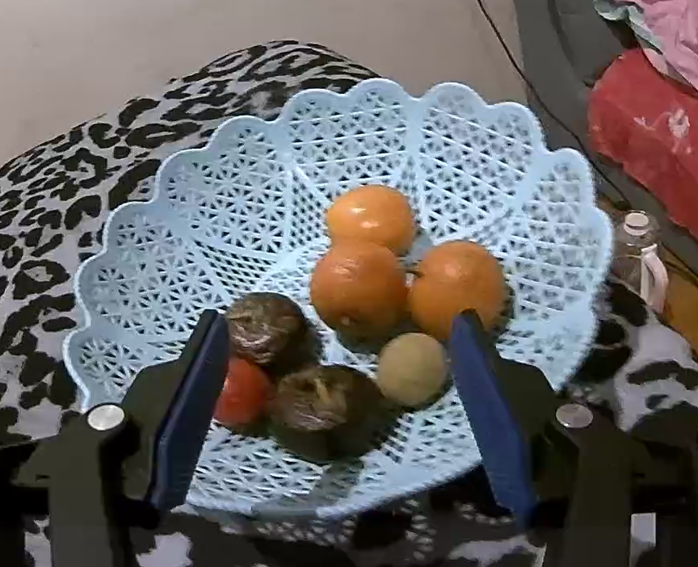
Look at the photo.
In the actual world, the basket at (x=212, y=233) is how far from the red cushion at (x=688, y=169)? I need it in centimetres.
95.7 centimetres

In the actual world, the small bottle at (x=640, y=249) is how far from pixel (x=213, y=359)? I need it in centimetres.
95.4 centimetres

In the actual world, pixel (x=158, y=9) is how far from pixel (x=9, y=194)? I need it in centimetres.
77.0 centimetres

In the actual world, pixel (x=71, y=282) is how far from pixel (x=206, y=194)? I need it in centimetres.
12.0 centimetres

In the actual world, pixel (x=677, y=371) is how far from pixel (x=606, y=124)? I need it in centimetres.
106.1 centimetres

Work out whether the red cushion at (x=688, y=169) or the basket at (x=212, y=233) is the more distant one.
the red cushion

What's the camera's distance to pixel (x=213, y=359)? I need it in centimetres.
10.5 centimetres

